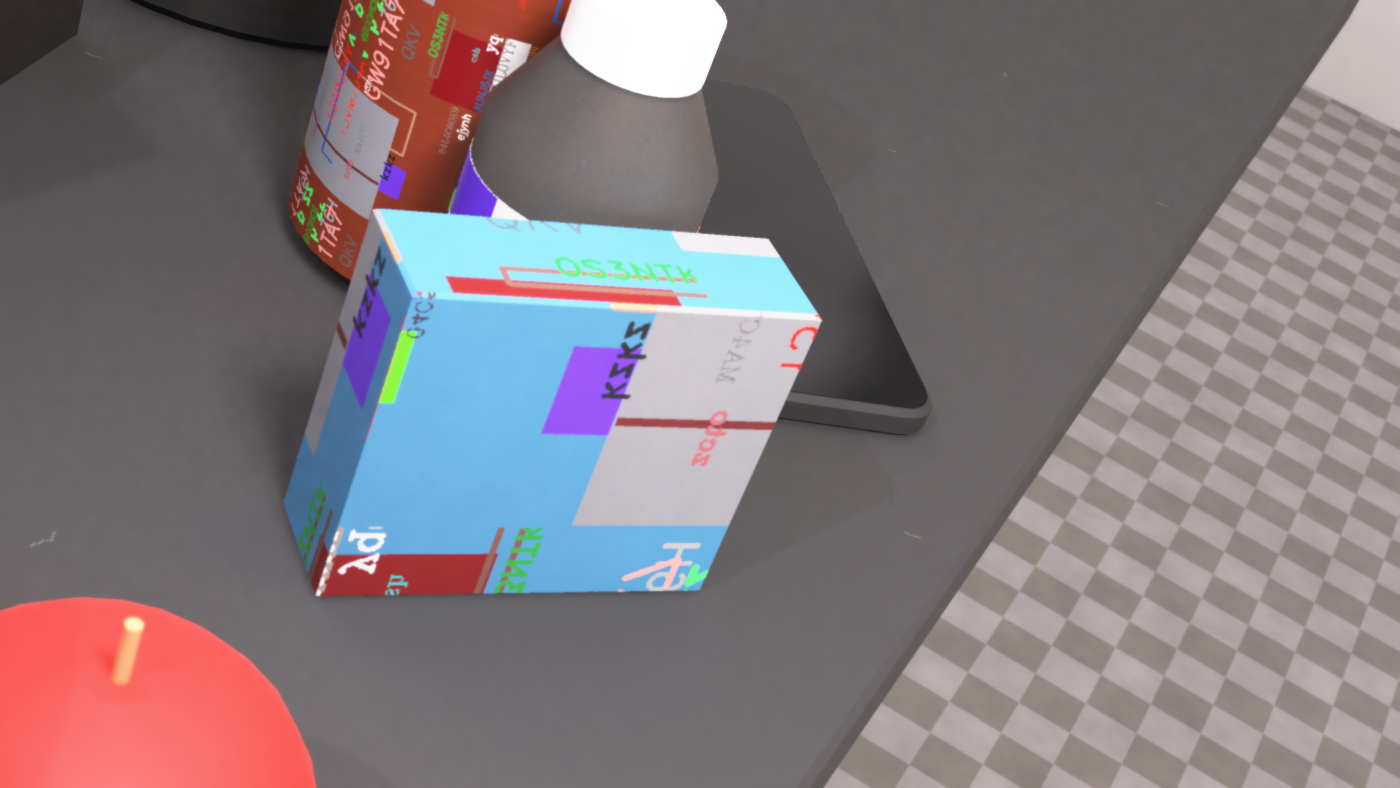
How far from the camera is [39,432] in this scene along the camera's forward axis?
0.425 metres

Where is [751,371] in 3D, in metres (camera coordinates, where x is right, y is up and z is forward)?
(0.010, 0.004, 0.418)

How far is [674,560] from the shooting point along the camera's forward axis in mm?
445

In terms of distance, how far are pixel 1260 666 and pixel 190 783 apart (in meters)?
1.876

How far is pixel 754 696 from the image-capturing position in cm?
43.4

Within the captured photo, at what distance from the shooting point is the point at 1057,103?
2.393 ft

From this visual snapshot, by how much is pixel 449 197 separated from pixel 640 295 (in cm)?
9.2

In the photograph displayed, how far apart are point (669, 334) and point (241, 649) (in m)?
0.097

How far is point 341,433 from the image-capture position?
1.324 ft

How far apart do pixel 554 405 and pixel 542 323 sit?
21 millimetres

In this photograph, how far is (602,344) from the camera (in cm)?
39.9

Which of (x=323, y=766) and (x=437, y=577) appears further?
(x=437, y=577)

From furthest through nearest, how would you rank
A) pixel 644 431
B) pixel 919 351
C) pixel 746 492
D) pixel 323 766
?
pixel 919 351 → pixel 746 492 → pixel 644 431 → pixel 323 766

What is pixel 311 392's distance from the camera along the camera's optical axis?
46.4 centimetres

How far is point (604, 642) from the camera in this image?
432 millimetres

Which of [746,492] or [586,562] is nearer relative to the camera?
[586,562]

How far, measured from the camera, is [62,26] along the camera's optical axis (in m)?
0.539

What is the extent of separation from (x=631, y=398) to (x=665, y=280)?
2.3 cm

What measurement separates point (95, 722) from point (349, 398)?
4.77 inches

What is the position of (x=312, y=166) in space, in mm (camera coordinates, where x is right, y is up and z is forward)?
(-88, 52, 493)

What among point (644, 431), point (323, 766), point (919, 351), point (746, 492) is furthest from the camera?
point (919, 351)

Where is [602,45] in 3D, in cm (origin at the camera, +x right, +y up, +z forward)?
(-1.9, 6.7, 41.5)

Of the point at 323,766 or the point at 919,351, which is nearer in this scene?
the point at 323,766
